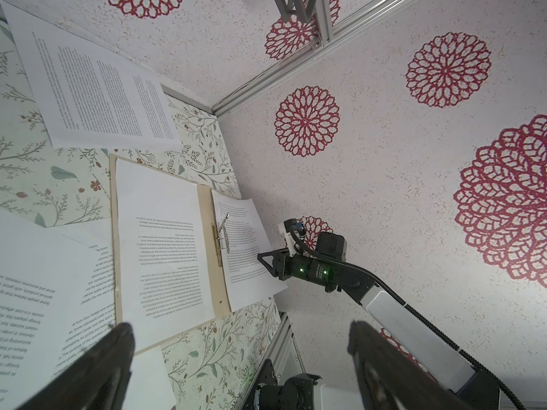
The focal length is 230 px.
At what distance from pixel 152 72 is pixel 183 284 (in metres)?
0.48

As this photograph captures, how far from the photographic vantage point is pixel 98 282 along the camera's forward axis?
0.29m

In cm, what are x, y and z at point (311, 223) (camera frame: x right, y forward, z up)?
(12.1, 79.5, -6.0)

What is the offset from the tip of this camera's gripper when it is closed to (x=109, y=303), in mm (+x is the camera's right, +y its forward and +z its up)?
(-220, 208, -81)

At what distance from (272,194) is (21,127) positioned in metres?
0.65

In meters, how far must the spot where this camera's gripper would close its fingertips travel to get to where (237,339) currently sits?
0.52

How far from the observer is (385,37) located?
67.5 centimetres

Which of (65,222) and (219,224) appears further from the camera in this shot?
(219,224)

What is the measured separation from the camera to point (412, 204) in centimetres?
69.8

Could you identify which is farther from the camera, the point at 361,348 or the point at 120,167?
the point at 120,167

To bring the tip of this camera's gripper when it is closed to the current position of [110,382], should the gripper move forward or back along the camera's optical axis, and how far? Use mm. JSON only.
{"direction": "back", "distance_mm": 24}

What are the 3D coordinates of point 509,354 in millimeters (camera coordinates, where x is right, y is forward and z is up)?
(601, 676, -360)

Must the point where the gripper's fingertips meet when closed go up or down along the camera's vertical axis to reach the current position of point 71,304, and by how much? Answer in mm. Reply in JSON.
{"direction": "down", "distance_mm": 68}

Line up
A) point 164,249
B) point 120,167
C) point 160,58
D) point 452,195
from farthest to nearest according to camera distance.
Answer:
point 452,195, point 160,58, point 164,249, point 120,167

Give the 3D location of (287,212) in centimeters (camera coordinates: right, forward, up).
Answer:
(4.2, 81.8, -2.5)

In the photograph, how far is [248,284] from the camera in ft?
2.15

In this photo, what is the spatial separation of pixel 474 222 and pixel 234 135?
747 mm

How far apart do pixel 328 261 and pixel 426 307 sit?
1.243ft

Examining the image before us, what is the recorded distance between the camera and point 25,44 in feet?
0.95

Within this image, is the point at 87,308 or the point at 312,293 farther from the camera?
the point at 312,293

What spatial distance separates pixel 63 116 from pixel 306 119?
24.88 inches

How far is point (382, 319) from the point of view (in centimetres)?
48.2

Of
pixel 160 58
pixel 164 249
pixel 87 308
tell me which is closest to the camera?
pixel 87 308

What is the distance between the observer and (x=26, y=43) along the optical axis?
11.46 inches

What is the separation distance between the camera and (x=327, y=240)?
0.58 meters

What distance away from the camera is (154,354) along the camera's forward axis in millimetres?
342

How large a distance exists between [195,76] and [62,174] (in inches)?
18.43
